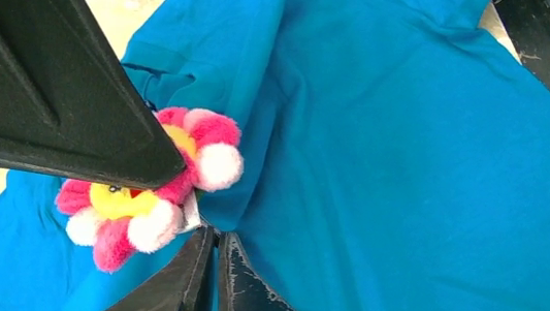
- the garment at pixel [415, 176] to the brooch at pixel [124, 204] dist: 15 cm
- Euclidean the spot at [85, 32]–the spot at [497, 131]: 19 cm
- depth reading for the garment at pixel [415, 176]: 23 cm
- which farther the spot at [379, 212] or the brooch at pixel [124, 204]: the spot at [379, 212]
